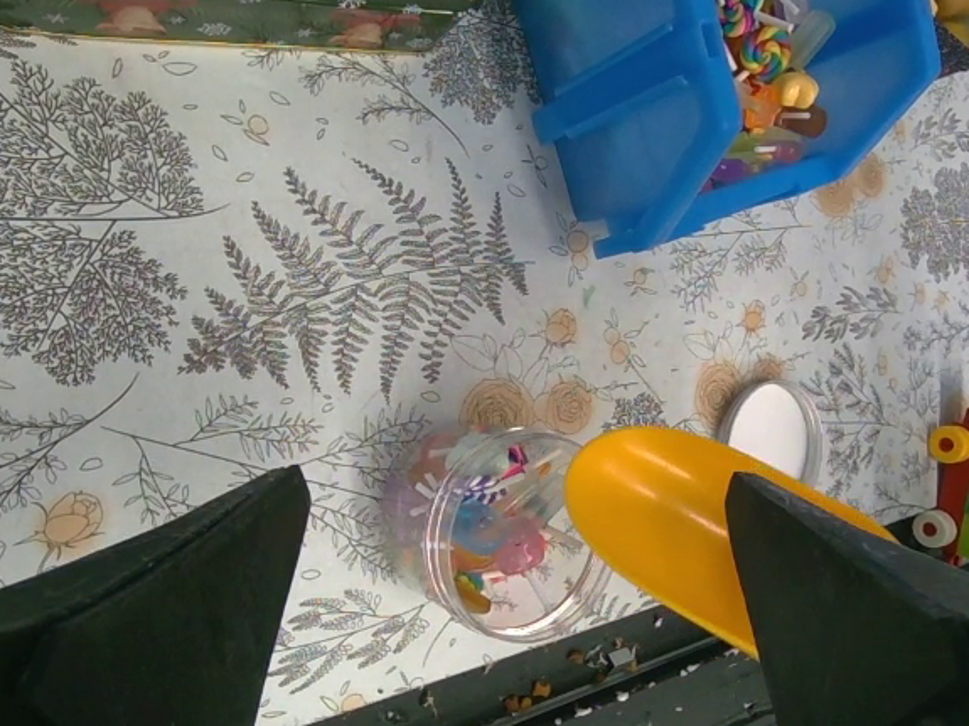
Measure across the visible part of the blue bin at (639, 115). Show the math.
Real span ≈ 18.4 cm
Edge pixels: (535, 124), (937, 56)
Span in pixels = √((937 − 535)² + (124 − 56)²) = 408 px
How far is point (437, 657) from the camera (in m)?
0.33
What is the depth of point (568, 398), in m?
0.36
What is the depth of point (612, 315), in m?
0.37
